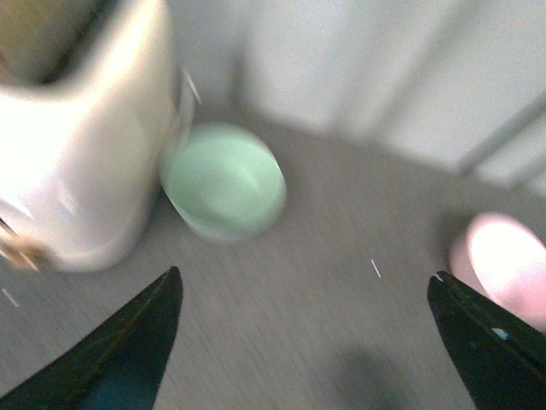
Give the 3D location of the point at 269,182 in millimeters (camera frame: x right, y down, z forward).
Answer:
(-4, -32, 398)

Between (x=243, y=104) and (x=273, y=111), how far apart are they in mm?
40

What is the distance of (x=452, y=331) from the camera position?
8.8 cm

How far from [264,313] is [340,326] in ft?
0.28

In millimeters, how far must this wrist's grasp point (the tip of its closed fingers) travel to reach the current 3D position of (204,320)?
253

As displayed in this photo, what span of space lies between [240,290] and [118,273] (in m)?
0.12

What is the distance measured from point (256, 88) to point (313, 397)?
0.34m

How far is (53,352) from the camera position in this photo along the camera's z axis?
0.28 m

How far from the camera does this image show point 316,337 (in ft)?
1.14

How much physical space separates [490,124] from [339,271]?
0.26 m

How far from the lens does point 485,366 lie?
7.7cm

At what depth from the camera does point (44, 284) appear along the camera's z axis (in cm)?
30.9

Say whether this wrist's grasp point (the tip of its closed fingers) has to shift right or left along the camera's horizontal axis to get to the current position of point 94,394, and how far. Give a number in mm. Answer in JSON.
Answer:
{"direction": "left", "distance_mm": 41}

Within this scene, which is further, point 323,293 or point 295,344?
point 323,293

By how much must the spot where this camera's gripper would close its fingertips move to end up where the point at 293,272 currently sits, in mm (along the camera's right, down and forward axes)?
(14, 49, 278)

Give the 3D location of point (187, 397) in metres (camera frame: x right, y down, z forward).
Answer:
(-0.073, 0.161, 0.291)

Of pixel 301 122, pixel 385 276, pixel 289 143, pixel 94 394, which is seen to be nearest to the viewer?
pixel 94 394

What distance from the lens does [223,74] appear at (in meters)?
0.41

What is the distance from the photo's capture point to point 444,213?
49.2 centimetres

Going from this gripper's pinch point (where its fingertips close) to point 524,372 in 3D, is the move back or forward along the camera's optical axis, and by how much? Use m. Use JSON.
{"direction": "back", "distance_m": 0.035}

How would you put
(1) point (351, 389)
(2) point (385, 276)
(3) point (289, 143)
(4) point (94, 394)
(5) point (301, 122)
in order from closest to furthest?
(4) point (94, 394)
(1) point (351, 389)
(2) point (385, 276)
(5) point (301, 122)
(3) point (289, 143)

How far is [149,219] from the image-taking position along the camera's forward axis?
36.0 centimetres

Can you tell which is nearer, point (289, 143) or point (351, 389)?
point (351, 389)

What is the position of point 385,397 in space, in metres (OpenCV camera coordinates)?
(0.110, 0.183, 0.330)

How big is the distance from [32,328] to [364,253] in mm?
349

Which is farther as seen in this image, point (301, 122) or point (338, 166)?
point (338, 166)

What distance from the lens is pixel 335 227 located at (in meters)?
0.43
